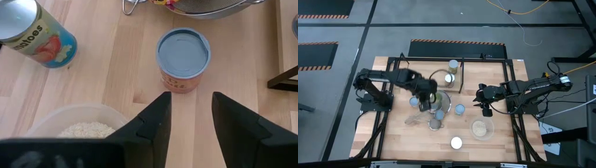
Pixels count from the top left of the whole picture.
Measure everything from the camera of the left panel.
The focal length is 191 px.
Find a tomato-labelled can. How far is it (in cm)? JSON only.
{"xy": [28, 29], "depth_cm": 21.7}
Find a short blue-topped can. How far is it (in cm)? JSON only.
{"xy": [182, 59], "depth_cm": 22.1}
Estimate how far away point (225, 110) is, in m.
0.085
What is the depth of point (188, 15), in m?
0.261
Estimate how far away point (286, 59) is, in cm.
26.1
